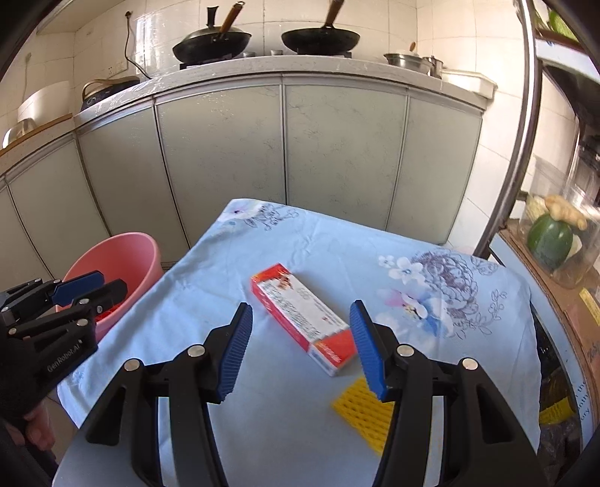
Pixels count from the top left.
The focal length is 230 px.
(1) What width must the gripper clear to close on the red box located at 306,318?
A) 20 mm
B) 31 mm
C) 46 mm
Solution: C)
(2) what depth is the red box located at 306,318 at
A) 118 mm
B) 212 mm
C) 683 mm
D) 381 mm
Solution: B)
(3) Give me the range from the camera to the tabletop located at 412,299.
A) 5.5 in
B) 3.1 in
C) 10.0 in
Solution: C)
